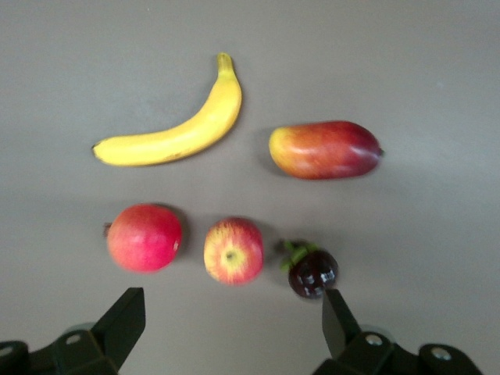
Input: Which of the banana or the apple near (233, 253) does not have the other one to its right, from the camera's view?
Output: the apple
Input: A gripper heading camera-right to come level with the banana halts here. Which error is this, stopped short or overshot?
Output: overshot
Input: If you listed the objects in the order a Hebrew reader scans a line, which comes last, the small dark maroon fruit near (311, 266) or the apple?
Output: the apple
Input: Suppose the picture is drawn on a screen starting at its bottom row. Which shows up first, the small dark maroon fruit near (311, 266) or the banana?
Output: the small dark maroon fruit
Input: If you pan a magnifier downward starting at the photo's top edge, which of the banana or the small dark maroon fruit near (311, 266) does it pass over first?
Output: the banana
